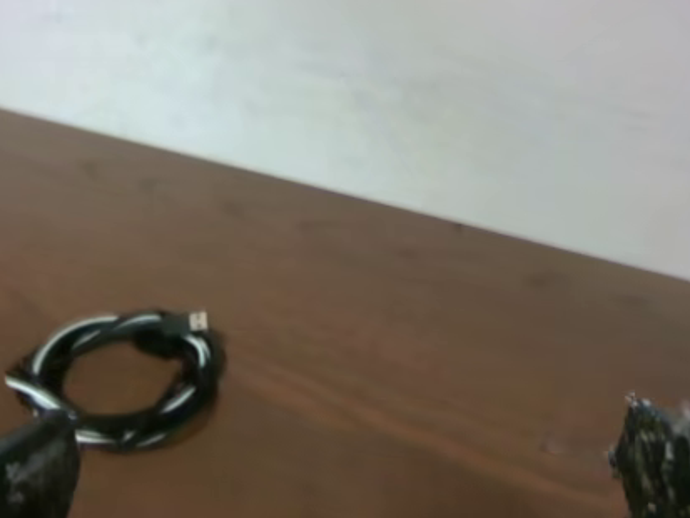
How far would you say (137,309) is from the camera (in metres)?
0.412

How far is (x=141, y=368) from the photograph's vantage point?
359 millimetres

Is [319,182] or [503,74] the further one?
[319,182]

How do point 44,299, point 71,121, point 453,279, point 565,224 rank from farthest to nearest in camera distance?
point 71,121 → point 565,224 → point 453,279 → point 44,299

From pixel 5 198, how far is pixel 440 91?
0.458 m

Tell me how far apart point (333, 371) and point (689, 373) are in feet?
0.916

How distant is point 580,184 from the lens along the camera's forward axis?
1.811ft

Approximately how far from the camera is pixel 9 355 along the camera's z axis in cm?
35.5

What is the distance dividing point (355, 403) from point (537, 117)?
350mm

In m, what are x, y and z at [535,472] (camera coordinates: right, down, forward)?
(0.114, 0.127, 0.322)

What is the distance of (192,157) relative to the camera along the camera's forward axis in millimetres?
692

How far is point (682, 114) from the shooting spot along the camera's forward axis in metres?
0.495

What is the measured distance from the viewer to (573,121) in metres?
0.528

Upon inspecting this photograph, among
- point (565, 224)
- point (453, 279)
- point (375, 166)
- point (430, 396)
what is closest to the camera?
point (430, 396)

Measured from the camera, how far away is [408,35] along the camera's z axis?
21.54 inches

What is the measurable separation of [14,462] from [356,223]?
0.515 m

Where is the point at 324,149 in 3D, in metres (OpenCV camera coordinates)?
(-0.023, -0.127, 0.633)

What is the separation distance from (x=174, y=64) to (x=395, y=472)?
21.59 inches

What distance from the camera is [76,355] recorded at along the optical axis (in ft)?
1.173

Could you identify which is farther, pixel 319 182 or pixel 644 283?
pixel 319 182

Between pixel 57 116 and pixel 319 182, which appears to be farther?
pixel 57 116

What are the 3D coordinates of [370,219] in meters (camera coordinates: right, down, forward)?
(0.027, -0.042, 0.592)
